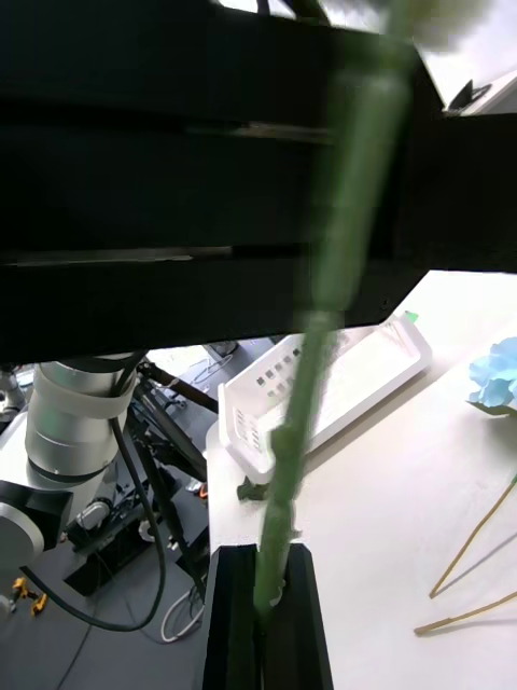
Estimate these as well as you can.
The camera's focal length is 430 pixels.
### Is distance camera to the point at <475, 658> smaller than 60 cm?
Yes.

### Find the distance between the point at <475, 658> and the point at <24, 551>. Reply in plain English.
Straight-line distance, the point at <475, 658> to the point at <24, 551>: 39.1 cm.

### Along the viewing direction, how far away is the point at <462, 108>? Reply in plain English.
The distance between the lens and the point at <462, 108> is 220.7 cm.

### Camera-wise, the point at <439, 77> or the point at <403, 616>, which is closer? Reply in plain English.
Of the point at <439, 77> and the point at <403, 616>, the one in front from the camera's view is the point at <403, 616>.

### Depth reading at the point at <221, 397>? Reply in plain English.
Looking through the camera, the point at <221, 397> is about 86.2 cm away.

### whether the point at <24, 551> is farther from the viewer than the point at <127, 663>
No.

